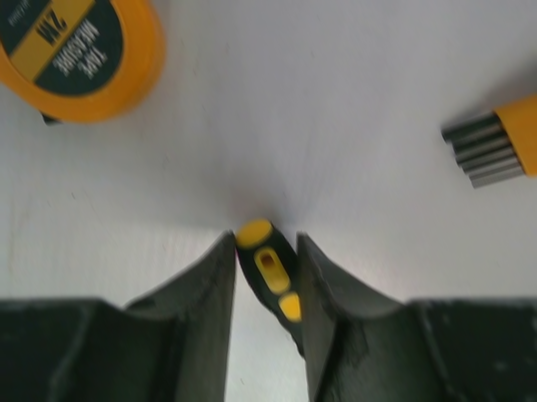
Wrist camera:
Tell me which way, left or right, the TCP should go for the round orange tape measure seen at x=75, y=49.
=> left
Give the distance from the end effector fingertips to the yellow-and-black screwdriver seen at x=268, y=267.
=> 1.2 centimetres
